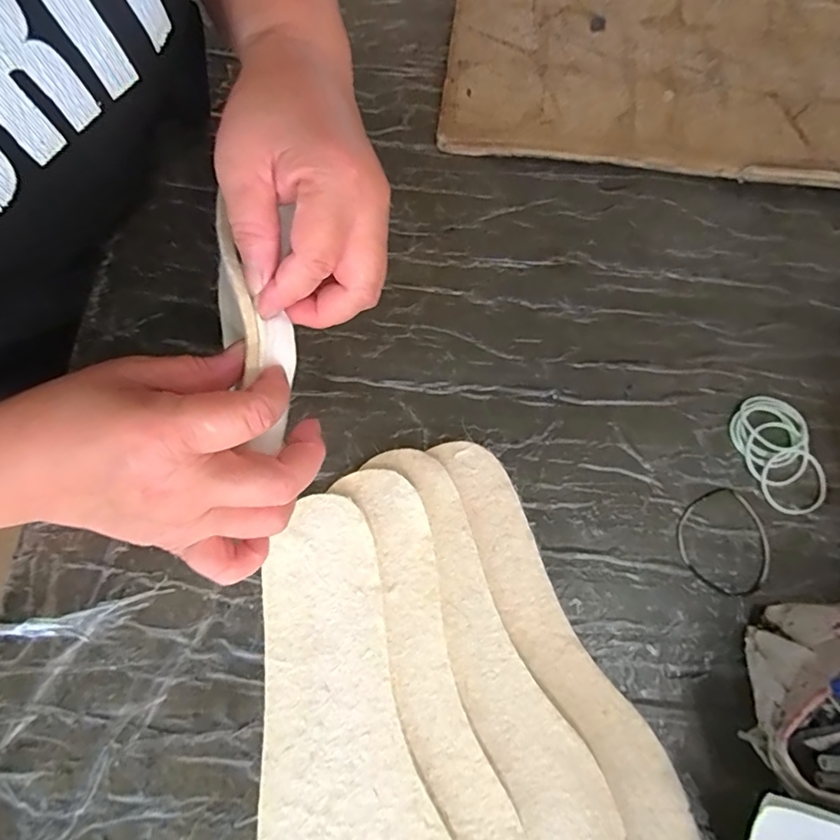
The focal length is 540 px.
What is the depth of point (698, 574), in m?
0.32
